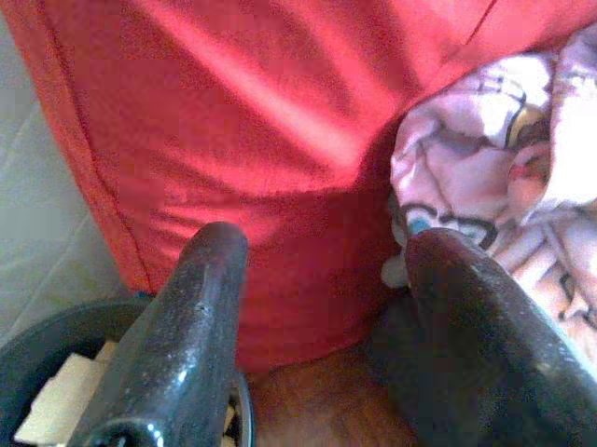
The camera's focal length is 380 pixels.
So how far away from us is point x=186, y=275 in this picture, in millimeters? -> Point x=186, y=275 sits 71 mm from the camera.
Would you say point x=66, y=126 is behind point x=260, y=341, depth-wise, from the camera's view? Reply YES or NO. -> NO
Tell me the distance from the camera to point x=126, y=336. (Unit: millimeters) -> From where the picture was taken, point x=126, y=336 is about 62 mm away.
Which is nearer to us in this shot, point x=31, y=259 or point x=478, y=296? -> Weighing point x=31, y=259 against point x=478, y=296 for camera distance, the nearer is point x=478, y=296.
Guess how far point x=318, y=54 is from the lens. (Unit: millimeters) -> The image puts point x=318, y=54 at a depth of 226 mm.
